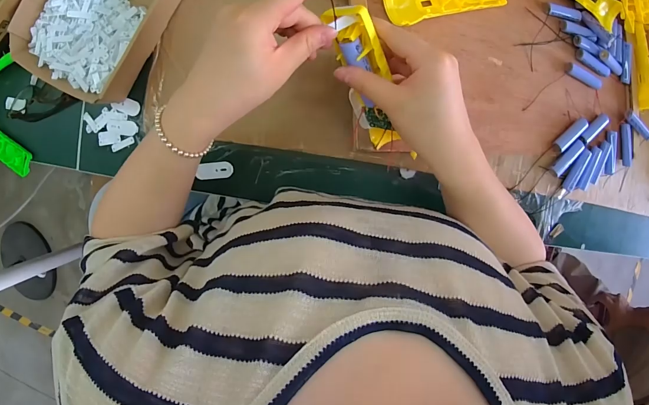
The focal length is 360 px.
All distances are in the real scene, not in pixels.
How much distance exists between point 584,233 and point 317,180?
1.400 feet

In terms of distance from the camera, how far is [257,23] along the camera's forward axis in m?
0.215

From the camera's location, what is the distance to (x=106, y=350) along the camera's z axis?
177 millimetres

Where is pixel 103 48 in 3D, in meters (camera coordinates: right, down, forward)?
(-0.279, -0.198, 0.369)

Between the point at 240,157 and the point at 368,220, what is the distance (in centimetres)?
21.2

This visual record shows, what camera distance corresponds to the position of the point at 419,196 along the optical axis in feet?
1.476

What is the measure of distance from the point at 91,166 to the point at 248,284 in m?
0.355

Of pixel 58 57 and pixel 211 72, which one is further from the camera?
pixel 58 57

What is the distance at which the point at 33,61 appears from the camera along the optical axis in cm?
35.6

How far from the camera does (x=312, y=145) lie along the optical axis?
0.429 m

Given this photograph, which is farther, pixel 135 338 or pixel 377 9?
pixel 377 9

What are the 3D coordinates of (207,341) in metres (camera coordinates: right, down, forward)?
(-0.068, 0.084, 0.197)

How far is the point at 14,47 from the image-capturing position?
33.6cm

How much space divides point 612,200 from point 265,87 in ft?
1.794

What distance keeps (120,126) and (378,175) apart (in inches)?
13.55

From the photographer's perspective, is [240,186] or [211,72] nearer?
[211,72]

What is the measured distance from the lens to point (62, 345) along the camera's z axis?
0.598ft

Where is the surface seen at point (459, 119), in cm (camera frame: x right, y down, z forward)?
(11.0, -6.5, 27.2)

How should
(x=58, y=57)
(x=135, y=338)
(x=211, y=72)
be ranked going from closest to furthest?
(x=135, y=338) < (x=211, y=72) < (x=58, y=57)

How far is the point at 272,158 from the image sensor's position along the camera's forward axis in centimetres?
43.5

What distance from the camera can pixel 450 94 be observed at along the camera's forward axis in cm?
26.0

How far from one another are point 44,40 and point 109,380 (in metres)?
0.459

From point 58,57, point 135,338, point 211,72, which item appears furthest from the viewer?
point 58,57
